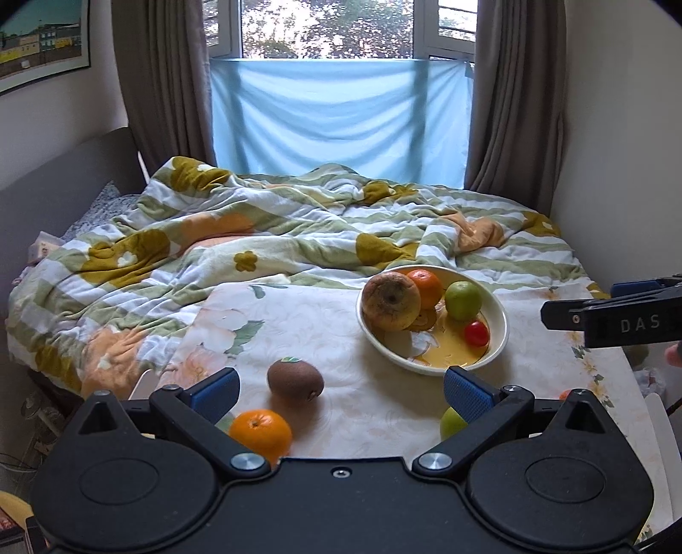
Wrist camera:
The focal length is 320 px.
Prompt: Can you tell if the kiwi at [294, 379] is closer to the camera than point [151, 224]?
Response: Yes.

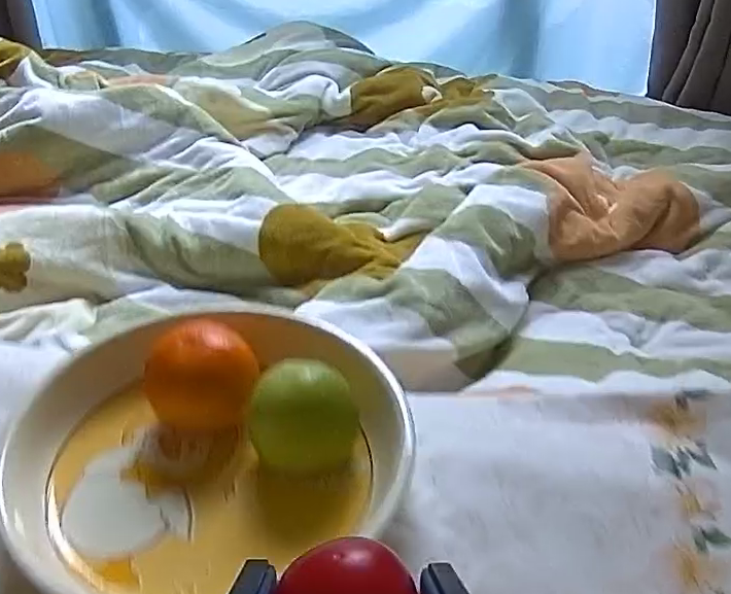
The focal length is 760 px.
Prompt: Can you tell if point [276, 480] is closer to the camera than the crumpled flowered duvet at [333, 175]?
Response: Yes.

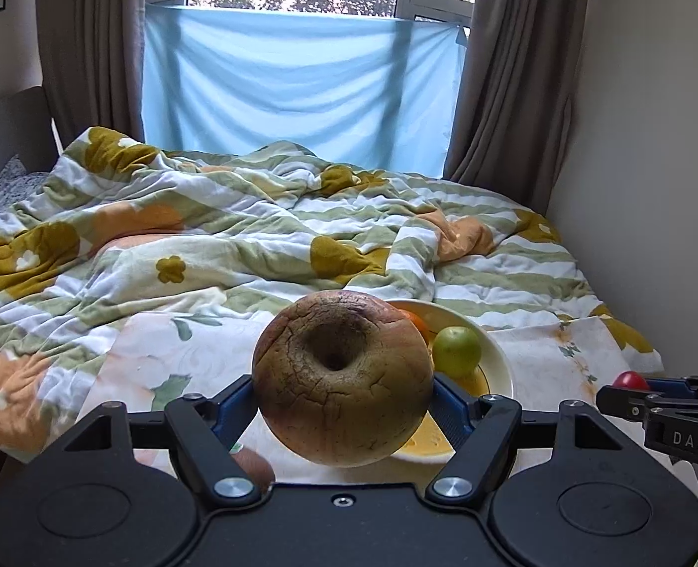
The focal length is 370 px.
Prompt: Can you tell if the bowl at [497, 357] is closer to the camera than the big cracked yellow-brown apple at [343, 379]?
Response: No.

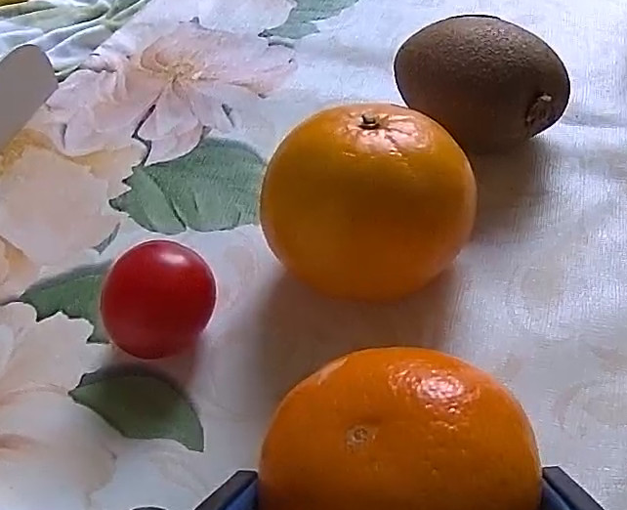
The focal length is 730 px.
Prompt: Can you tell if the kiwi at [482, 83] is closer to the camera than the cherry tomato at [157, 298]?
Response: No.

